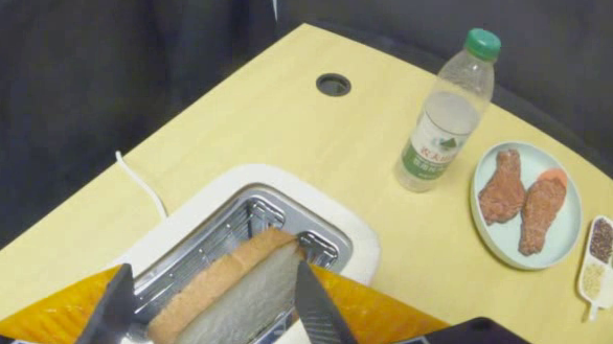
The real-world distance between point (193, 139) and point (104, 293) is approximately 375 millimetres.
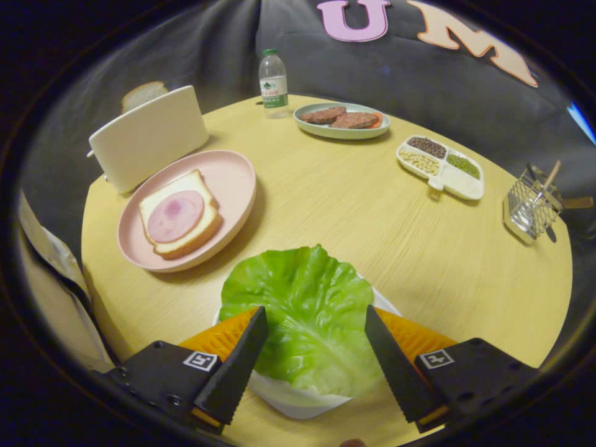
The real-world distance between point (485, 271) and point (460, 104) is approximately 498 millimetres.
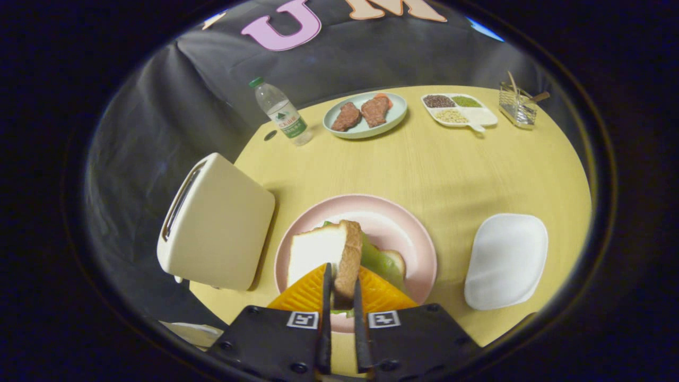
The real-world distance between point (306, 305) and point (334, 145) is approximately 362 millimetres.
